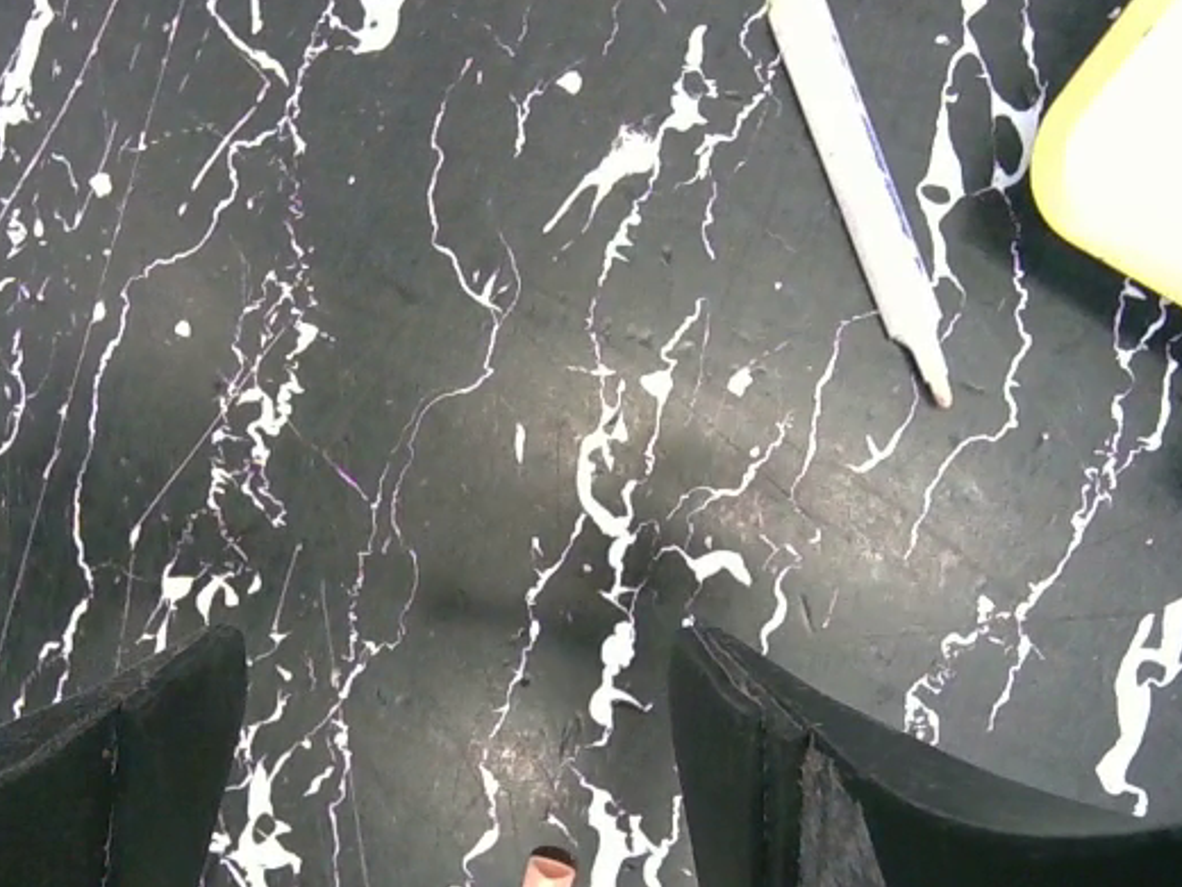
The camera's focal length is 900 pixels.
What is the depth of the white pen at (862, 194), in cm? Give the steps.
Actual size ≈ 1.3 cm
Opposite edges: (839, 204), (892, 184)
Size in pixels = √((892 - 839)² + (204 - 184)²) = 57 px
Distance = focal length × actual size / size in pixels = 900 × 1.3 / 57 = 20.5 cm
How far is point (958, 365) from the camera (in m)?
0.223
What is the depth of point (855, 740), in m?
0.092
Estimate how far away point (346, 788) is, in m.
0.254
